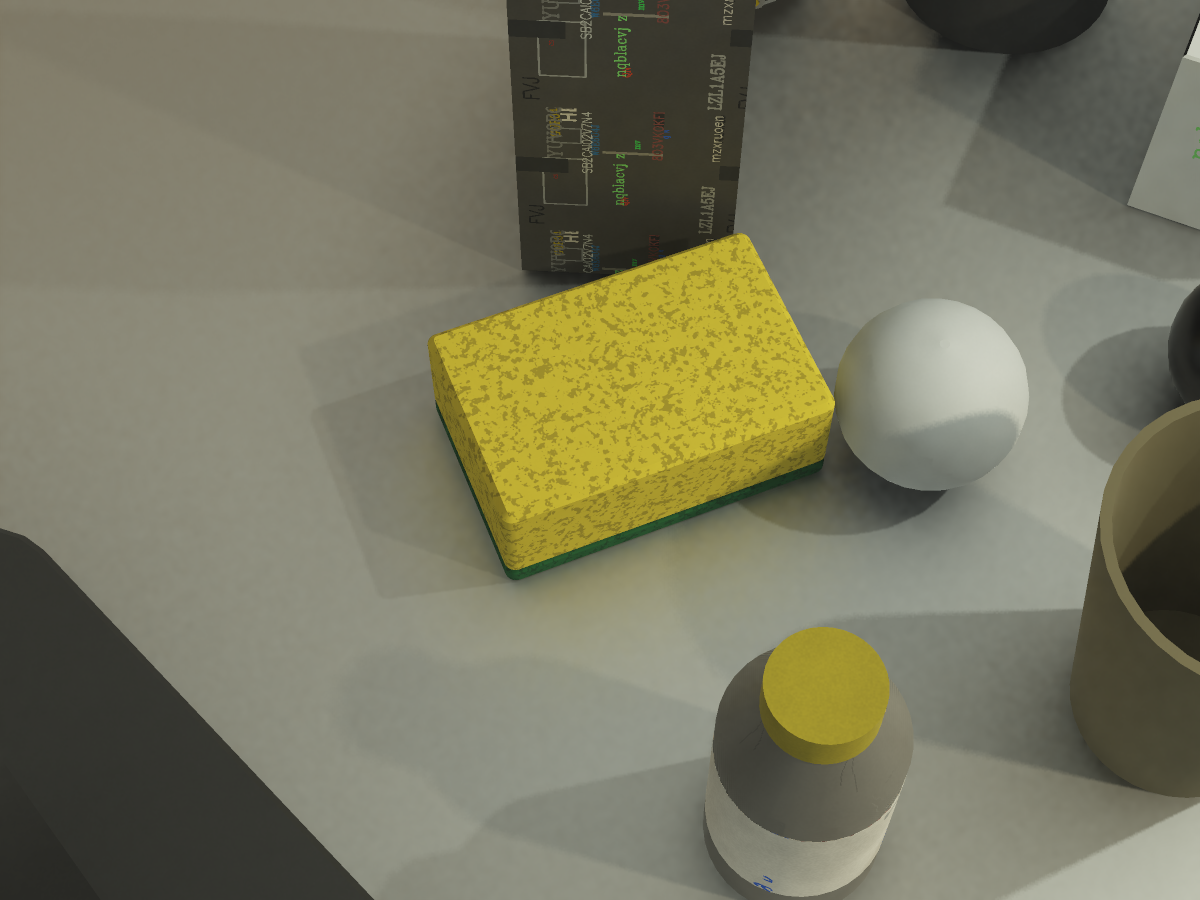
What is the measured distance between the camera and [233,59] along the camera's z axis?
2.347 feet

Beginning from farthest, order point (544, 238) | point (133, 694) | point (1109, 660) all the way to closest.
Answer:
1. point (544, 238)
2. point (133, 694)
3. point (1109, 660)

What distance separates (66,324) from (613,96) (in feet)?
0.644

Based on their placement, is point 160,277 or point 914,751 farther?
point 160,277

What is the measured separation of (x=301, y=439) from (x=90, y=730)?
0.112 m

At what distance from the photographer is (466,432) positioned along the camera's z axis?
0.600m

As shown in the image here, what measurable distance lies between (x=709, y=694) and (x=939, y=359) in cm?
11.6

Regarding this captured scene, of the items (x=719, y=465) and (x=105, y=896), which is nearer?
(x=105, y=896)

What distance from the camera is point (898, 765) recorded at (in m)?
0.513

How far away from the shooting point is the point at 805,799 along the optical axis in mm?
506

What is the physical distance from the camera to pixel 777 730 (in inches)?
19.46

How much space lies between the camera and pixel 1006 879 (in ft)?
1.891

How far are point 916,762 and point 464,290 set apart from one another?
0.681ft

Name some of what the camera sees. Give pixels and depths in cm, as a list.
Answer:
- ball (931,394): 59.0 cm
- bottle (805,768): 50.1 cm

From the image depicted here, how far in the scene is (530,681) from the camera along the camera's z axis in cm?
60.5

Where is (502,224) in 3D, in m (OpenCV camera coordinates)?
(-0.032, -0.073, 0.682)

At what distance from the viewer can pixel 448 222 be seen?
683mm

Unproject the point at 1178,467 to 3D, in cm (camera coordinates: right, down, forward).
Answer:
(15.2, 0.5, 55.0)
